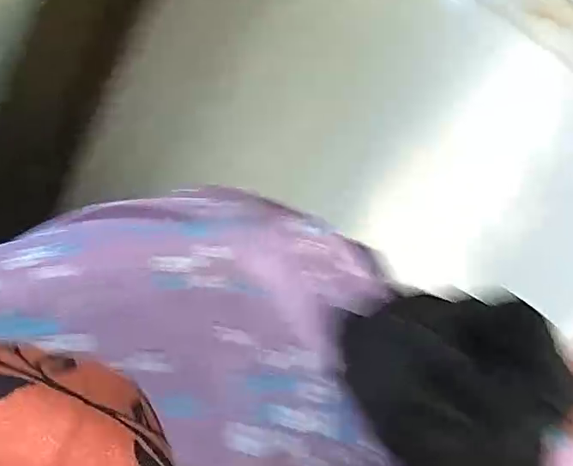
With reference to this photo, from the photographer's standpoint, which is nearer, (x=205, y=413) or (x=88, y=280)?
(x=205, y=413)

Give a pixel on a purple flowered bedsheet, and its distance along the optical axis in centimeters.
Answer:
[179, 283], 48.2 centimeters

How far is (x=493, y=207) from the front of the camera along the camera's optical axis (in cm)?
73.0

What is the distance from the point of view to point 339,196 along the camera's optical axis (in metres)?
0.825

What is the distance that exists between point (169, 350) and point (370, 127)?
1.694 ft

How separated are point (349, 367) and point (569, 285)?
459 millimetres

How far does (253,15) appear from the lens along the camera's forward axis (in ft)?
2.756

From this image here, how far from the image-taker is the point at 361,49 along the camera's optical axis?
2.558 ft

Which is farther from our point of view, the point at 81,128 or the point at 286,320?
the point at 81,128

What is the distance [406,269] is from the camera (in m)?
0.795

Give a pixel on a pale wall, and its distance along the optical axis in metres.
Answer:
(437,43), 0.733 metres

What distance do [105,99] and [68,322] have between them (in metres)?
0.609

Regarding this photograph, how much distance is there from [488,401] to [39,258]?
47.2cm

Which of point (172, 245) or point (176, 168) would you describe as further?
point (176, 168)

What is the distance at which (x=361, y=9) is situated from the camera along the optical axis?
2.523 ft

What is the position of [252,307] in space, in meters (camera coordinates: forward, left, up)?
(0.509, 0.033, -0.073)

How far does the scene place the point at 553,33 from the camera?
2.162ft

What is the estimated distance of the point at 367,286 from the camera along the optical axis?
609mm

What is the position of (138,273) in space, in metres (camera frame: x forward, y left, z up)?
(0.465, 0.134, -0.035)
